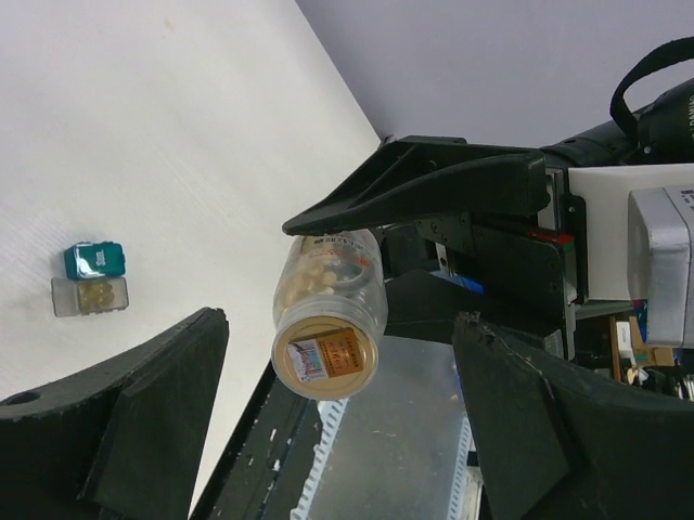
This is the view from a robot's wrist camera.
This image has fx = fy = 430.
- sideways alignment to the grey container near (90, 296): 201 mm to the left
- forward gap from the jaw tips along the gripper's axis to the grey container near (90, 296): 114 mm
